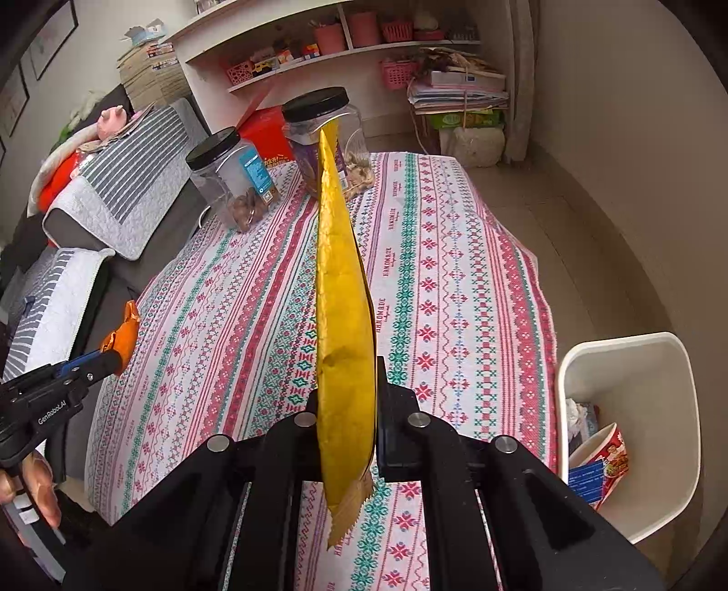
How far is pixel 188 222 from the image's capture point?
87.6 centimetres

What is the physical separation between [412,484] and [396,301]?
0.180 m

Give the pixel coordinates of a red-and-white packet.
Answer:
(608, 459)

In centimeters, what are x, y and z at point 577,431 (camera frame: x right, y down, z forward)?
(33.2, 20.9, 30.4)

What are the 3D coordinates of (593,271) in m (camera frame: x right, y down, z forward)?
(0.580, -0.065, 0.534)

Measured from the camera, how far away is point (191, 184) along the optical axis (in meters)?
0.870

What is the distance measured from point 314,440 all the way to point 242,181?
0.411m

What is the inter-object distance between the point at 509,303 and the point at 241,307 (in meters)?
0.313

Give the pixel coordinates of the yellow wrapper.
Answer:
(344,318)

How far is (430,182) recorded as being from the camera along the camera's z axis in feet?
1.304

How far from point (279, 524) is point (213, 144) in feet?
1.417

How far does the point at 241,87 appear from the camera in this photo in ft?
2.626

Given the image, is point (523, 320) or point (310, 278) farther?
point (310, 278)

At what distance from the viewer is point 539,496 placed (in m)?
0.045

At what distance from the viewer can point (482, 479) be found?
0.061 meters

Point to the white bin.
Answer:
(673, 363)

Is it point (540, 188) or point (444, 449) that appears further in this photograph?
point (540, 188)

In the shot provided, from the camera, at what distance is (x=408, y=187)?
39.0cm

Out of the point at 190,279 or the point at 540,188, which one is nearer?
the point at 190,279

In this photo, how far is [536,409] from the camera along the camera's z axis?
195 millimetres
